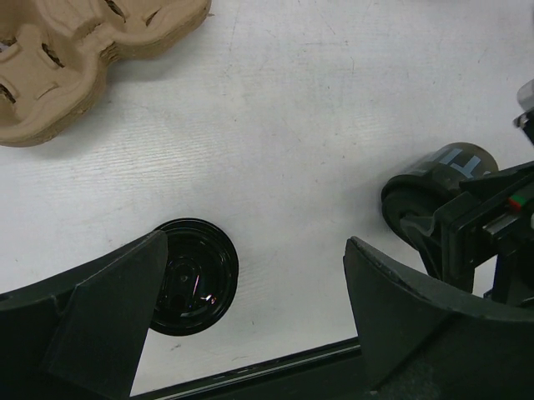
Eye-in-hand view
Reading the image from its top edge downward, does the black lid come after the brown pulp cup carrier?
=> yes
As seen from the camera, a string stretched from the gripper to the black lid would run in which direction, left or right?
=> left
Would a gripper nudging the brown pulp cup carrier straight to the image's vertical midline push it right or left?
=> right
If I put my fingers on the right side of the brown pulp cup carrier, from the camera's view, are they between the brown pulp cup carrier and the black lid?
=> yes
